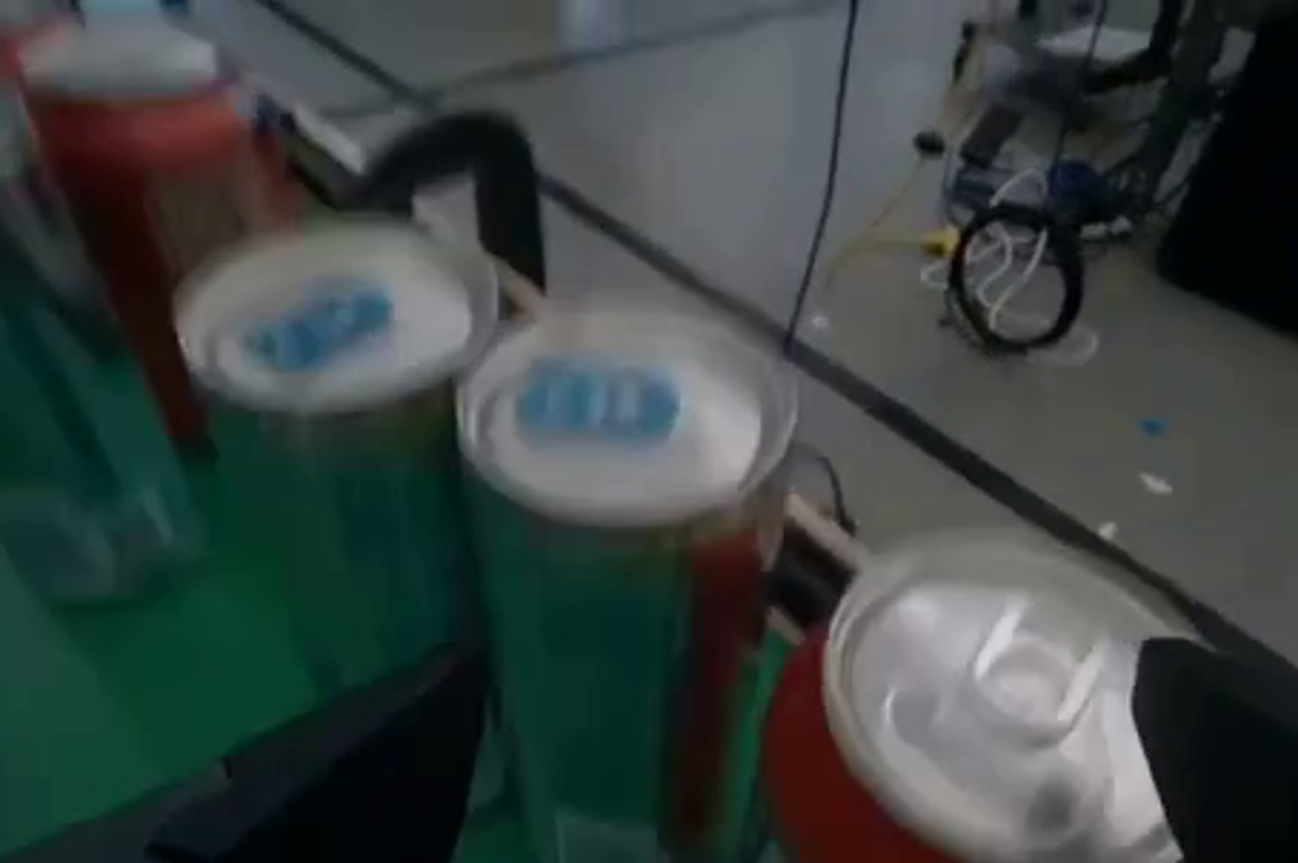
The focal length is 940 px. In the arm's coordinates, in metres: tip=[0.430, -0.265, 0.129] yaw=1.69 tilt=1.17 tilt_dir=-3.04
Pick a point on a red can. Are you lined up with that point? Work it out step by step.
Red can: at (993, 772)
Going straight down, the gripper lands at: (776, 760)
Error right in the image ≈ 0.026 m
Error up in the image ≈ -0.005 m
Image right, in the arm's axes = (cos(yaw), sin(yaw)) = (cos(1.69), sin(1.69)) = (-0.119, 0.993)
Image up, in the arm's axes = (-sin(yaw), cos(yaw)) = (-0.993, -0.119)
Move = error right × image right + error up × image up = 0.026 × (-0.119, 0.993) + (-0.005) × (-0.993, -0.119) = (0.002, 0.026) m
Goal = tip + move = (0.430, -0.265) + (0.002, 0.026) = (0.432, -0.239) m
Length of the move = √(0.002² + 0.026²) = 0.026 m
Lined up (within 0.02 m)? 0.026 ≥ 0.02, so no
